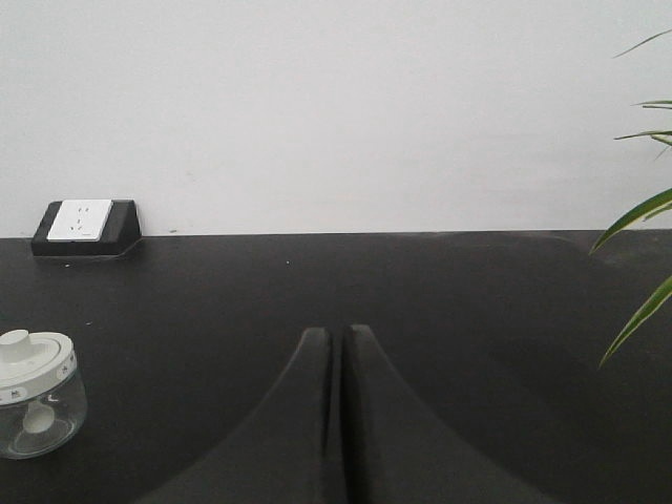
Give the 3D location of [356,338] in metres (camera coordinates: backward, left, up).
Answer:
(-0.113, -0.005, -0.023)

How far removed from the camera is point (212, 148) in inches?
34.48

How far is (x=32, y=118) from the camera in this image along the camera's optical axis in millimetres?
866

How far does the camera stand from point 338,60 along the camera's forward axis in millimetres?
820

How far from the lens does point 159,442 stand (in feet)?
1.473

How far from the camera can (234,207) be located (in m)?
0.913

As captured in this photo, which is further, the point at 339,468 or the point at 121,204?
the point at 121,204

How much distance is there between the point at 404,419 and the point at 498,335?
0.551 metres

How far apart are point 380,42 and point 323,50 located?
8.9 centimetres

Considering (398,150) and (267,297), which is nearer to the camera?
(267,297)

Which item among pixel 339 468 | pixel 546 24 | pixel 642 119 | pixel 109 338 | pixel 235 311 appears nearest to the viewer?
pixel 339 468

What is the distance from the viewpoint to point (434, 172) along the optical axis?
0.888 meters

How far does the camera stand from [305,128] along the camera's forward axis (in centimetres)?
86.0

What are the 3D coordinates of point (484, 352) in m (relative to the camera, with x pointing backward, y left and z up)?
(-0.563, -0.163, -0.128)

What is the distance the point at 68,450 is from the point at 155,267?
1.255 ft

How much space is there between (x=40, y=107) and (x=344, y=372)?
3.045 ft

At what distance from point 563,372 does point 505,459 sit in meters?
0.149

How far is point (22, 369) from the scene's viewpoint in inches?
16.26

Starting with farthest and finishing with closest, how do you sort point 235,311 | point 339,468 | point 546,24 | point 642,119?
point 642,119 > point 546,24 > point 235,311 > point 339,468

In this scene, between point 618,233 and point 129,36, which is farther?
point 618,233

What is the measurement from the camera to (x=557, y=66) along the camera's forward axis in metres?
0.825

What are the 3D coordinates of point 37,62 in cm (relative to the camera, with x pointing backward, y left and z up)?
(-82.8, 47.2, 27.3)

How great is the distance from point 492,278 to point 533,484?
14.52 inches
